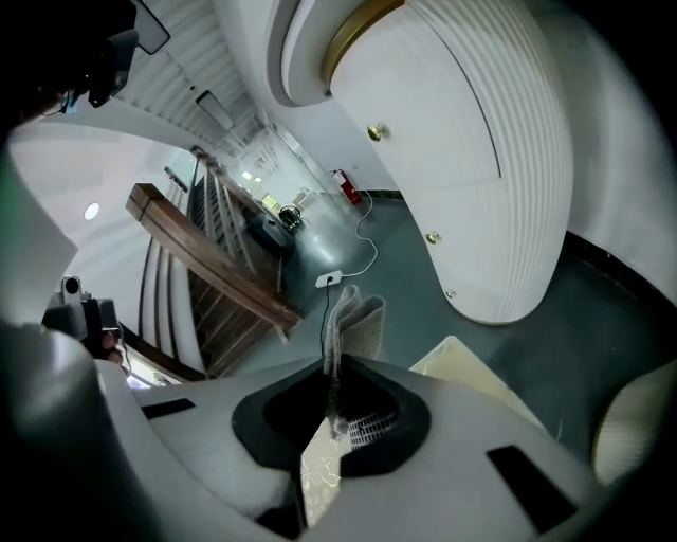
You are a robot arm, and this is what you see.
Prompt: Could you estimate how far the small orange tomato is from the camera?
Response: I can't spot any small orange tomato.

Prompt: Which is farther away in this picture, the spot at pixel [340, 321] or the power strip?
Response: the power strip

